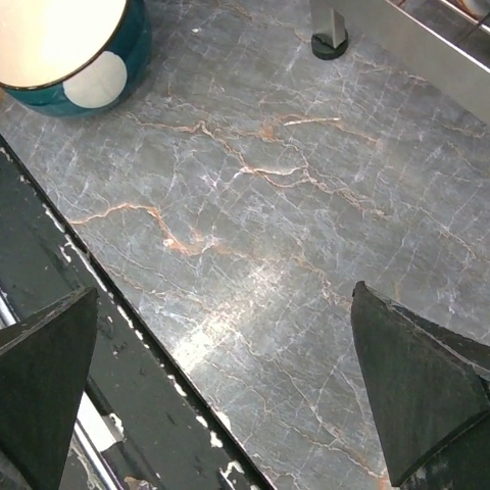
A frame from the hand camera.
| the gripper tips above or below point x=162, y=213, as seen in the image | Below. |
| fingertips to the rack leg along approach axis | 18.9 cm. |
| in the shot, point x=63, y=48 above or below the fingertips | Above. |
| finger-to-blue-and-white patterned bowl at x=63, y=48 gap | 20.6 cm. |
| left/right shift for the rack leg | Right 6.8 cm. |
